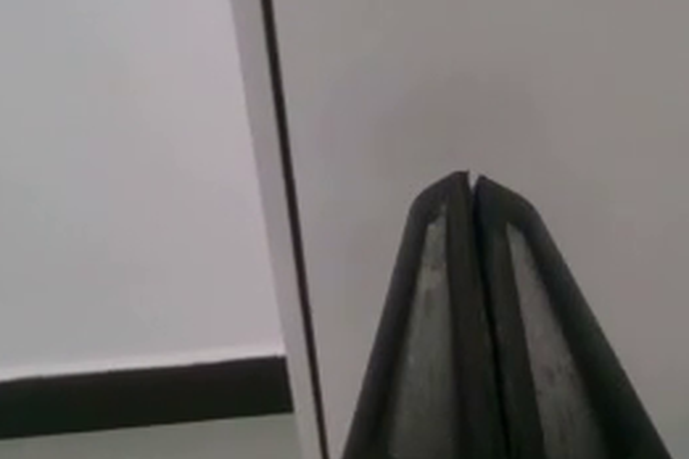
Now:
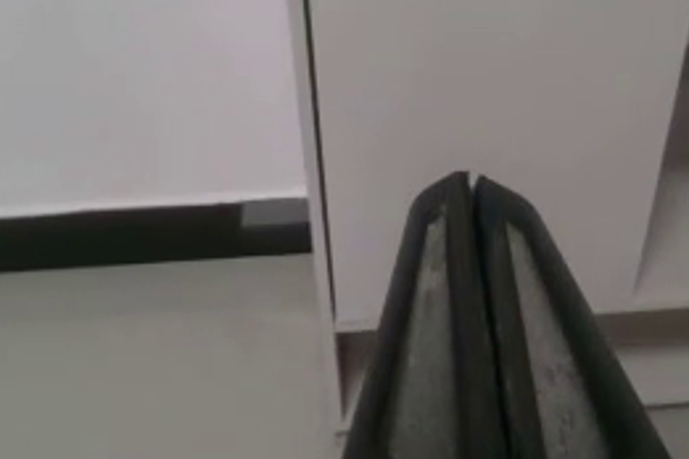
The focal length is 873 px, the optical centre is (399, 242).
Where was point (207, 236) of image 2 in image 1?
[179, 400]
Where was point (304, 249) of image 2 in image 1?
[289, 408]
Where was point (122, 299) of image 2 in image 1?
out of view
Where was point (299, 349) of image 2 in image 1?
out of view
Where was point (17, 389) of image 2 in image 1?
out of view
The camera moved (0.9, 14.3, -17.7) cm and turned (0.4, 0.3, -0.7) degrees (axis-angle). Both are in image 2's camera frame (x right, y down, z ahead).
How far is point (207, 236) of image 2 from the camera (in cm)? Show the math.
Match in image 1: (179, 400)
Lens distortion: small
With the camera's turn undone = (179, 400) rotated by (-0.4, -0.3, 0.7) degrees = (172, 404)
Disparity in y = 404 - 236 = 168 px
Pixels from centre = 404 - 242 = 162 px
Depth = (focal length * move down - pixels from centre * move ahead) / disparity = (873 * 14.3 - 162 * (-17.7)) / 168 = (12483.9 - (-2867.4)) / 168 = 15351.3 / 168 = 91.4 cm
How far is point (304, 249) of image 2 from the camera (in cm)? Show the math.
Match in image 1: (289, 408)
Lens distortion: small
With the camera's turn undone = (289, 408) rotated by (-0.4, -0.3, 0.7) degrees = (282, 413)
Disparity in y = 413 - 249 = 164 px
Pixels from centre = 413 - 242 = 171 px
Depth = (focal length * move down - pixels from centre * move ahead) / disparity = (873 * 14.3 - 171 * (-17.7)) / 164 = (12483.9 - (-3026.7)) / 164 = 15510.6 / 164 = 94.6 cm
